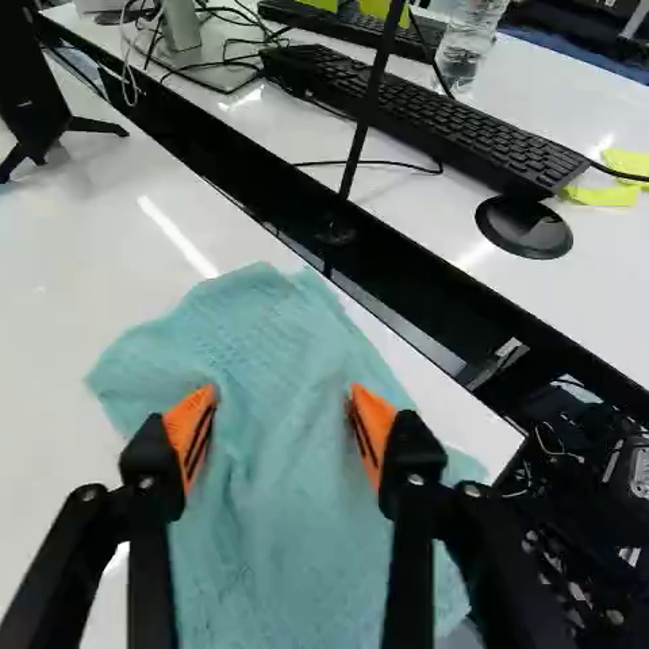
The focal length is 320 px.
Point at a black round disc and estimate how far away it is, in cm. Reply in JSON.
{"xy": [521, 226], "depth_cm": 30.9}
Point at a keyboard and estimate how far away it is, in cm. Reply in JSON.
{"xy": [509, 158], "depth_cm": 32.7}
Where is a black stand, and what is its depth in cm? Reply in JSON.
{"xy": [31, 149], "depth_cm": 29.2}
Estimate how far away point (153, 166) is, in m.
0.373
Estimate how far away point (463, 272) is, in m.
0.284
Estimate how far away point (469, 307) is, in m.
0.291
